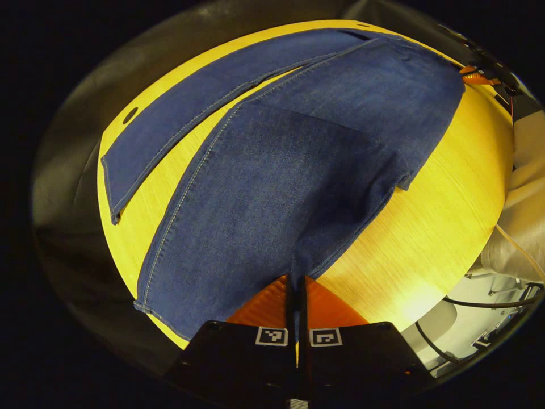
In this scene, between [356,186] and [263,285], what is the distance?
12.3 centimetres

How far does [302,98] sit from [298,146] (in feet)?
0.238

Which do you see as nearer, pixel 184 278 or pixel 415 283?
pixel 415 283

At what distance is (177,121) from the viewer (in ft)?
0.701

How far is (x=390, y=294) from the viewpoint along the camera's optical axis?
114 millimetres

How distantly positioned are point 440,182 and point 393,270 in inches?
4.17

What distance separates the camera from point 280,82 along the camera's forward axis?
0.582 feet

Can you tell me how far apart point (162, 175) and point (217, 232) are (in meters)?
0.131

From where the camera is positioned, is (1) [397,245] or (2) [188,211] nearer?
(1) [397,245]

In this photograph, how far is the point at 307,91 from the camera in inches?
6.50

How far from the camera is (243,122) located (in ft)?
0.579

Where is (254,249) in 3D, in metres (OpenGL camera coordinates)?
(-0.016, -0.042, -0.148)

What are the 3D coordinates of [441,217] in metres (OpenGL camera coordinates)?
(0.153, -0.013, -0.112)

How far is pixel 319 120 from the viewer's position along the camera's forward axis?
6.09 inches

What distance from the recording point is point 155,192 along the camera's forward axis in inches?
8.14

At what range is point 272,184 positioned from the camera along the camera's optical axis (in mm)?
153

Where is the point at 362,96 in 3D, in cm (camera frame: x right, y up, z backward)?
(9.1, 13.6, -14.7)

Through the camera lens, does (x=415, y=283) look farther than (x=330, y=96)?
No

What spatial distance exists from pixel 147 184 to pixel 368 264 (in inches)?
11.36

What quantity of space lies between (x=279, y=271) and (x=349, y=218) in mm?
76

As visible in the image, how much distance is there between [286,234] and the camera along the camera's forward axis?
0.145m
